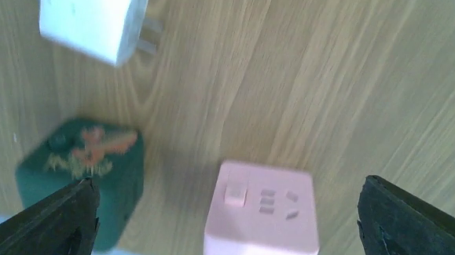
Suppose the arm on whichever side of the frame is closer handles the plug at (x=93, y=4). Is that the right-side arm? Answer: No.
Going left to right through the image, is the plug the first of the plug and the pink socket block at (x=262, y=220) you would count? Answer: Yes.
